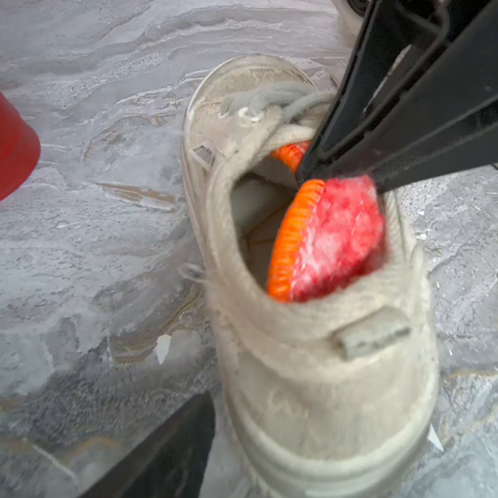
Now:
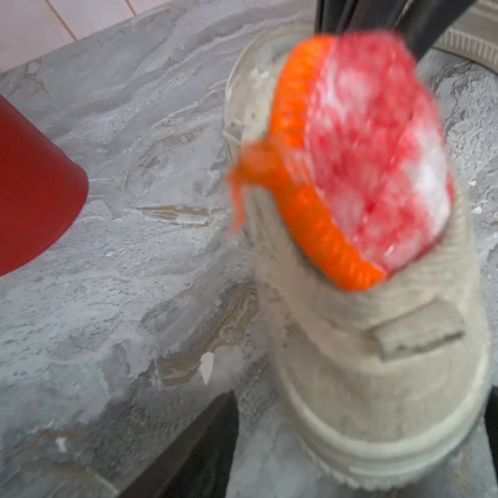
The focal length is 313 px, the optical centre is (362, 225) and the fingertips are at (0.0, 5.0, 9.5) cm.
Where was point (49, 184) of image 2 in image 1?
out of view
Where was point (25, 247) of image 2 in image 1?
out of view
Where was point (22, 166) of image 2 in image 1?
out of view
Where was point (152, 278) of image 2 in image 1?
[109, 257]
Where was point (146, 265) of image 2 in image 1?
[103, 242]
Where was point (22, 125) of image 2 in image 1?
out of view
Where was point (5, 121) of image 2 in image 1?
out of view
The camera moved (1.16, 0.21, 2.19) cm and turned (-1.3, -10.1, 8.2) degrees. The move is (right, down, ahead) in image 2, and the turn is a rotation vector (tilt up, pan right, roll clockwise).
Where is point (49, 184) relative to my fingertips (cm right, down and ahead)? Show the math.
Same point in image 1: out of view, so can't triangulate
Estimated depth ≈ 18.0 cm
Right of the camera = (x − centre x) × depth ÷ focal length = (49 − 362) × 18.0 ÷ 313 = -18.0 cm
Down from the camera = (y − centre y) × depth ÷ focal length = (184 − 225) × 18.0 ÷ 313 = -2.4 cm
Offset = (right, down, depth) − fingertips = (-18.0, -2.4, 18.0) − (0.0, 5.0, 9.5) = (-18.0, -7.4, 8.5) cm
If I closed now, would that point be between the fingertips? no
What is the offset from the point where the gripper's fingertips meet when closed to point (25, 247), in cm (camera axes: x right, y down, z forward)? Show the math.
Same point in image 1: out of view, so can't triangulate
Estimated depth ≈ 17.3 cm
Right of the camera = (x − centre x) × depth ÷ focal length = (25 − 362) × 17.3 ÷ 313 = -18.6 cm
Down from the camera = (y − centre y) × depth ÷ focal length = (247 − 225) × 17.3 ÷ 313 = 1.2 cm
Offset = (right, down, depth) − fingertips = (-18.6, 1.2, 17.3) − (0.0, 5.0, 9.5) = (-18.6, -3.8, 7.8) cm
If I closed now, would that point be between the fingertips? no
